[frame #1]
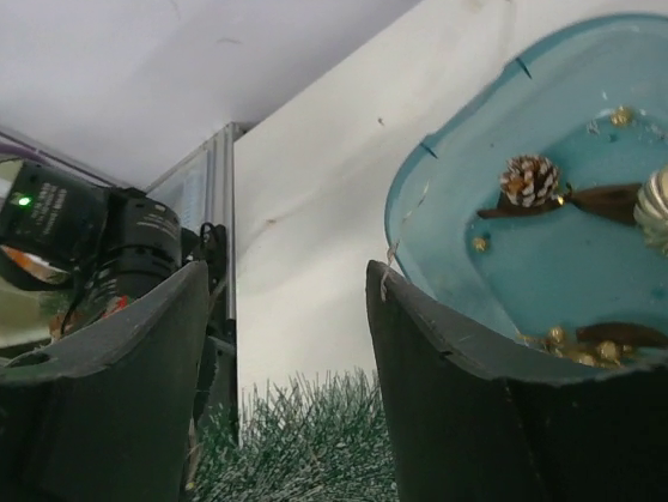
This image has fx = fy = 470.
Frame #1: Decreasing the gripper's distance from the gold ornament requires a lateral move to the right.
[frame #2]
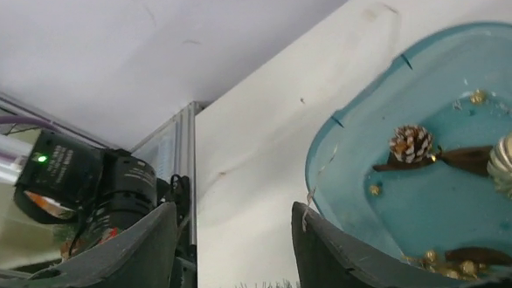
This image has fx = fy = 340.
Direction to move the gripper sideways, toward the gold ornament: right.
